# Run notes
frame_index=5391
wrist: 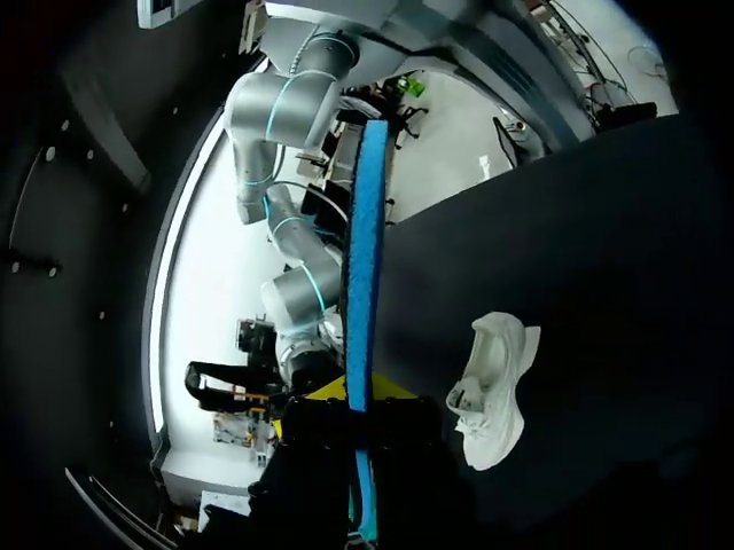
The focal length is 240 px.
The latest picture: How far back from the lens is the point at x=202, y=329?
The point at x=202, y=329 appears at a camera distance of 2.57 meters.
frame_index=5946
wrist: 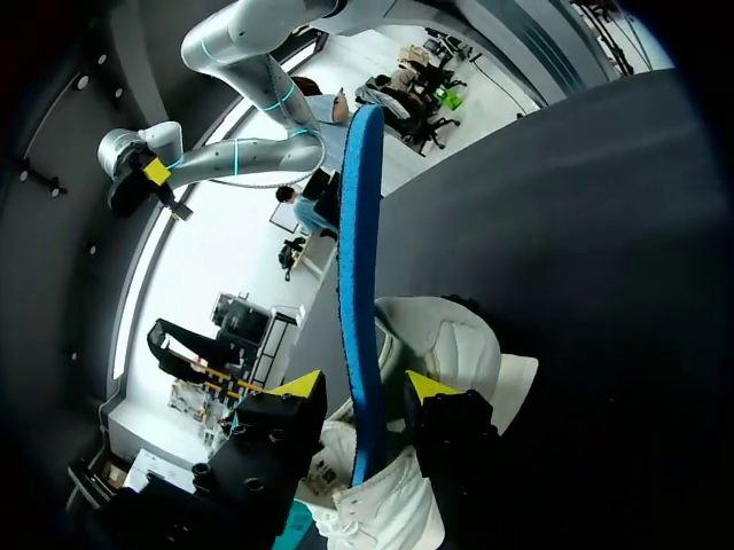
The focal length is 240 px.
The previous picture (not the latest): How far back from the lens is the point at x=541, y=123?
From the lens, the point at x=541, y=123 is about 0.48 meters away.
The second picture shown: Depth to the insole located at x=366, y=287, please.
The distance from the camera to the insole located at x=366, y=287 is 0.09 meters.
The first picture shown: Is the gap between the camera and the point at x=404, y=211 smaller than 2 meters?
No.
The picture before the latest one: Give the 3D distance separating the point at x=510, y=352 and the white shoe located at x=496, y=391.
The point at x=510, y=352 and the white shoe located at x=496, y=391 are 0.06 meters apart.
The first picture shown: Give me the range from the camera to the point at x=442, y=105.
From the lens, the point at x=442, y=105 is about 2.03 meters away.
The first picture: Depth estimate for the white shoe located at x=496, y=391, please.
The white shoe located at x=496, y=391 lies at roughly 0.28 meters from the camera.
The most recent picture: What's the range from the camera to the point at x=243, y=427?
From where the picture was taken, the point at x=243, y=427 is about 0.07 meters away.
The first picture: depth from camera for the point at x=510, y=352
The estimated depth of the point at x=510, y=352 from the camera is 0.29 meters.
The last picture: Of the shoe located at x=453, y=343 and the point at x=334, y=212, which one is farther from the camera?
Of the two, the point at x=334, y=212 and the shoe located at x=453, y=343, the farther is the point at x=334, y=212.
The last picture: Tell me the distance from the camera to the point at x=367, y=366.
The distance from the camera to the point at x=367, y=366 is 0.09 meters.
